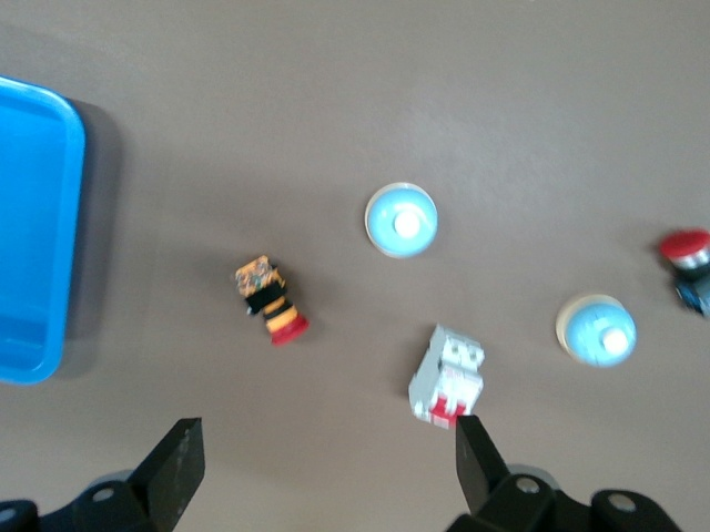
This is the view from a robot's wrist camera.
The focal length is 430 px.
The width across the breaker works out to 6.2 cm.
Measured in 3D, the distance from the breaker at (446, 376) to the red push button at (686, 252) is 23.3 cm.
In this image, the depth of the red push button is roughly 36.5 cm.
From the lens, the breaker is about 35.5 cm away.
